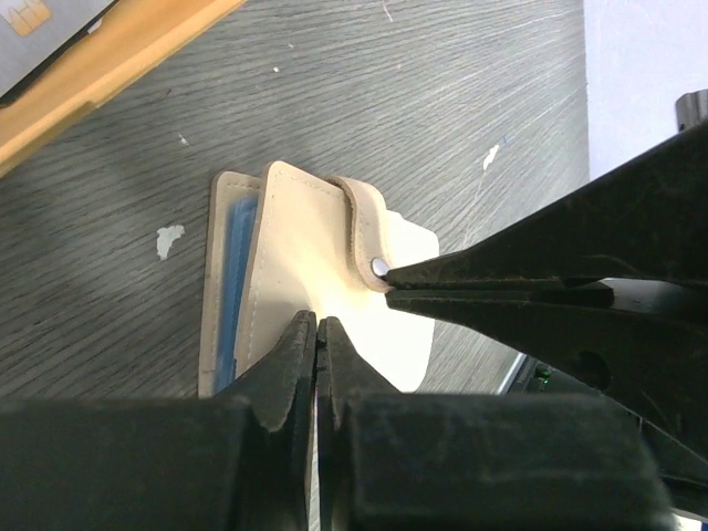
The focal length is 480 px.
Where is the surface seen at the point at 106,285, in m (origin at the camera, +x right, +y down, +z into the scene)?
(-0.060, 0.005, 0.111)

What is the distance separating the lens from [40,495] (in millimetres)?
29

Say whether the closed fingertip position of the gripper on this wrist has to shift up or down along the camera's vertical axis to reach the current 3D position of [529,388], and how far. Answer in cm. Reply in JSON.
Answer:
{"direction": "down", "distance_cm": 7.3}

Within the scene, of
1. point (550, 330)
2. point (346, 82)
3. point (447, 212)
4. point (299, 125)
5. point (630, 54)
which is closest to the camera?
point (550, 330)

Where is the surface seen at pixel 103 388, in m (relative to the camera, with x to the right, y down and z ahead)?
(-0.061, 0.030, 0.112)

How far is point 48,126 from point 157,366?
0.256 feet

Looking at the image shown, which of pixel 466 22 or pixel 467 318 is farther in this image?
pixel 466 22

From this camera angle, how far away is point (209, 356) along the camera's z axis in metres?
0.14

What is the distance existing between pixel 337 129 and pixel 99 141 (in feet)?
0.30

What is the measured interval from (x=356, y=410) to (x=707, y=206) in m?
0.06

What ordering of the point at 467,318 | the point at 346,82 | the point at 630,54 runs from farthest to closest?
the point at 630,54, the point at 346,82, the point at 467,318

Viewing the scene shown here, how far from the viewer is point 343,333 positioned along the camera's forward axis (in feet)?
0.41

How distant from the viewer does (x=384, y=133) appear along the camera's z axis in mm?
206

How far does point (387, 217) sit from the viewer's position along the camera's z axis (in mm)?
177

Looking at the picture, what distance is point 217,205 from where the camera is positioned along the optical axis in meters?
0.13

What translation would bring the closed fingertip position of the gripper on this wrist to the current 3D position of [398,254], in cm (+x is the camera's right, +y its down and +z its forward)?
(3.0, -2.3, 3.5)

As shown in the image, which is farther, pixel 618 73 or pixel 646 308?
pixel 618 73

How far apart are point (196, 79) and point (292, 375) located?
0.09 metres

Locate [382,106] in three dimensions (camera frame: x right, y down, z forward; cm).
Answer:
(1.1, -6.7, 20.4)

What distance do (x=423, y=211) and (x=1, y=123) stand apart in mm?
185

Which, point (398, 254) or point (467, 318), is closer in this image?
point (467, 318)

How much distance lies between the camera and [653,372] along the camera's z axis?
0.08 m

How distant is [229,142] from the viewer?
13.9 centimetres

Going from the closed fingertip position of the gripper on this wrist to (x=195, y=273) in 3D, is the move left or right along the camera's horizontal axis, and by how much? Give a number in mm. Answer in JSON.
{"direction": "left", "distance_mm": 32}

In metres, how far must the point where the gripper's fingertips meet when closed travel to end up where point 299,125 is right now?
0.07

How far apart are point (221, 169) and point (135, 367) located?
0.197ft

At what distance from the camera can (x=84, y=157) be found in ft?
0.34
